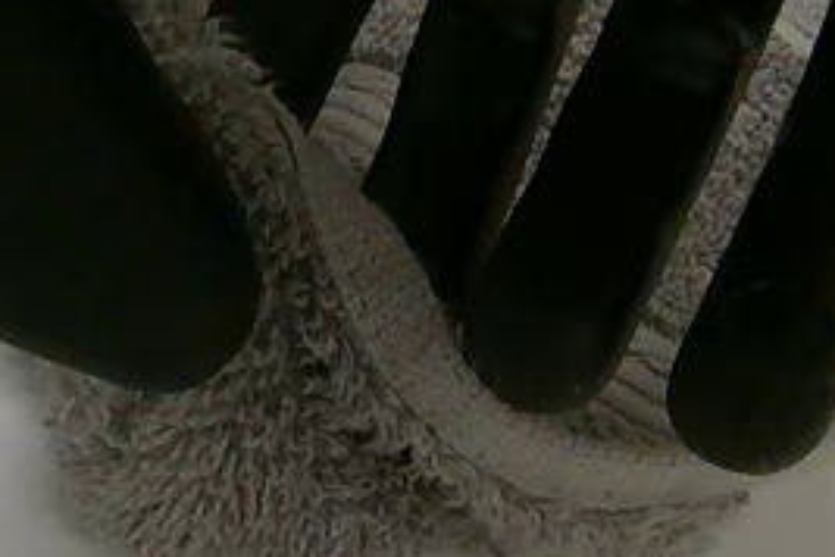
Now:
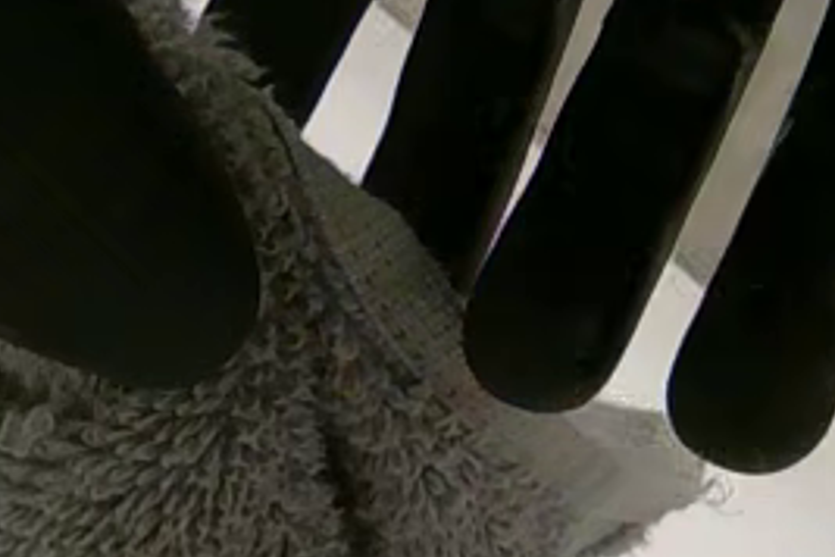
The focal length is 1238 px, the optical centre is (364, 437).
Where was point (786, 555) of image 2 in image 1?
out of view
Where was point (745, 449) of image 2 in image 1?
on the gripper
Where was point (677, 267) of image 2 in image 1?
out of view
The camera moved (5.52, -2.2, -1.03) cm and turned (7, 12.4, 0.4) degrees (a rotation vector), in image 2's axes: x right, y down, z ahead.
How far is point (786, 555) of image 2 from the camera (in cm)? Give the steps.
Same point in image 1: out of view, so can't triangulate
Depth by eye ≈ 45.4 cm
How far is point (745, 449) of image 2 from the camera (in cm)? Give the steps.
Same point in image 1: it moves with the camera, so can't triangulate
Depth by eye ≈ 12.1 cm
